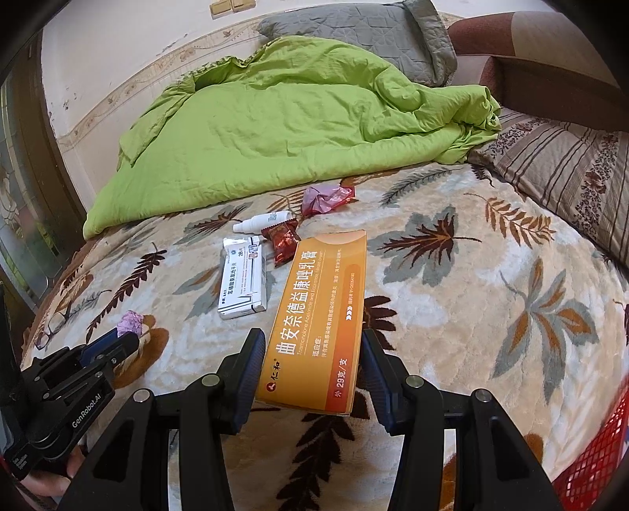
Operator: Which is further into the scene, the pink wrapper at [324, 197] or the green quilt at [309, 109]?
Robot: The green quilt
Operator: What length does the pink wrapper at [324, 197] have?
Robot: 3.1 inches
